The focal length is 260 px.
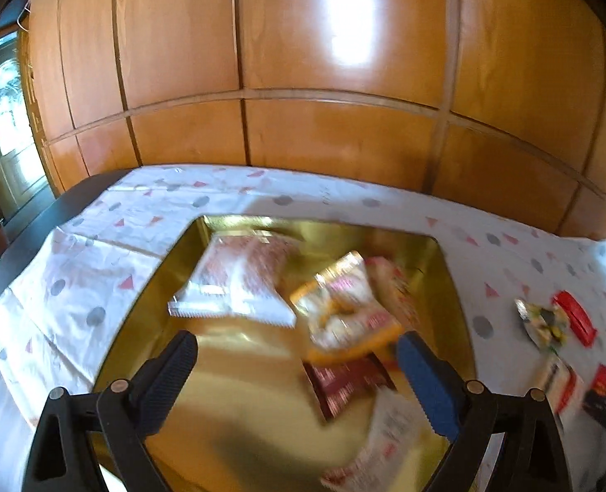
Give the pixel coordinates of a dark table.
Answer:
(29,239)

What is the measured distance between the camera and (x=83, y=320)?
21.2cm

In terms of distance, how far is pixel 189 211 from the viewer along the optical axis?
378 mm

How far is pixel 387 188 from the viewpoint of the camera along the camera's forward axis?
1.434ft

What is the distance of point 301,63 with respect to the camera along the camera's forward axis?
1.212ft

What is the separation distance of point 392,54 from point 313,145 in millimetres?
238

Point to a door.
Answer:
(6, 135)

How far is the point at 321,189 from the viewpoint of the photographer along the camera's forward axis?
0.42 metres

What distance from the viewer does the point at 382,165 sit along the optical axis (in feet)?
1.50

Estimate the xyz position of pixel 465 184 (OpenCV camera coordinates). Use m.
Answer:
(0.324, -0.126, 0.421)

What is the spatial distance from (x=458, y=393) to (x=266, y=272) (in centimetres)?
16.5

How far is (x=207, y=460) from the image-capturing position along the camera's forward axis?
0.429 ft

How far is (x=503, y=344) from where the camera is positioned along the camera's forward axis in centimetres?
20.2

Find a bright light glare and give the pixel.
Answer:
[348, 24]

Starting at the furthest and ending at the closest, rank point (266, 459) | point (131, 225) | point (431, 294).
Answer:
point (131, 225) > point (431, 294) > point (266, 459)

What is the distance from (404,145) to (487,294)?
298 mm

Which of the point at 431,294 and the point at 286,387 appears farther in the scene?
the point at 431,294

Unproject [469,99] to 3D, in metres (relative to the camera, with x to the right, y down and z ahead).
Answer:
(0.291, -0.261, 0.318)

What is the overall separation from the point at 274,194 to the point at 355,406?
0.33 metres

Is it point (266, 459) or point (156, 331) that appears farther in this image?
point (156, 331)
